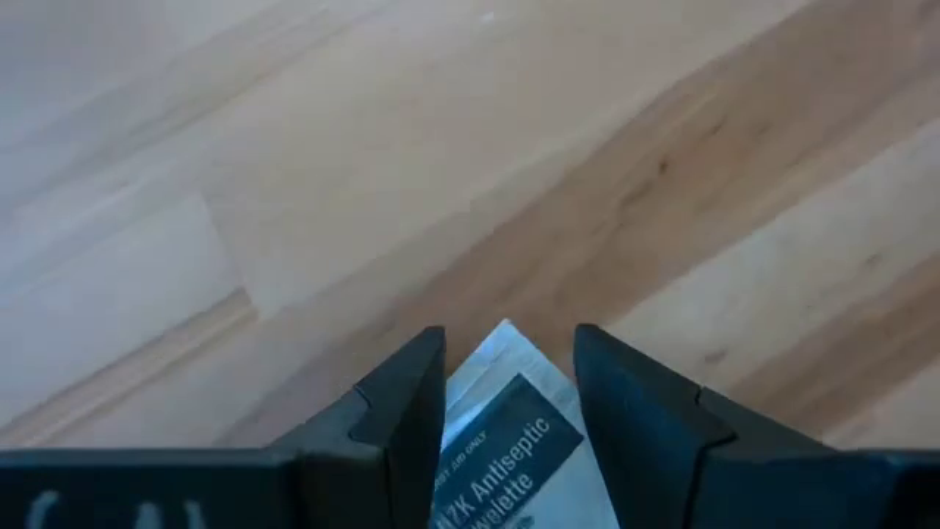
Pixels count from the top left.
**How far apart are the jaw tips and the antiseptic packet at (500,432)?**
18 millimetres

